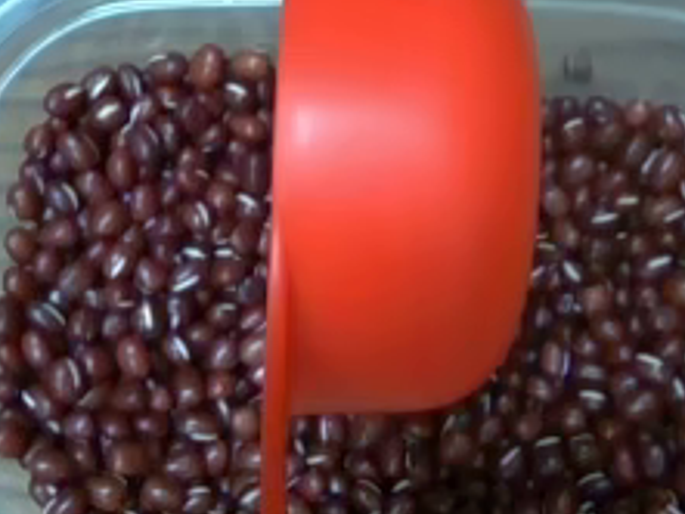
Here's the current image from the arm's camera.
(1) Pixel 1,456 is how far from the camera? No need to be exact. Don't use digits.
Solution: Seventeen centimetres
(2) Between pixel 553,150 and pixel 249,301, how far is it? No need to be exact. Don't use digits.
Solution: Six centimetres
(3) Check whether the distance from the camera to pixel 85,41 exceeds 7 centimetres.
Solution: Yes
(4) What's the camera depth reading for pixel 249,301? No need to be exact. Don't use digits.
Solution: Eighteen centimetres
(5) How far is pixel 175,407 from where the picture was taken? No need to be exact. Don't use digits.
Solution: Eighteen centimetres
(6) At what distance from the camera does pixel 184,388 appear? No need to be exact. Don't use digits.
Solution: Eighteen centimetres
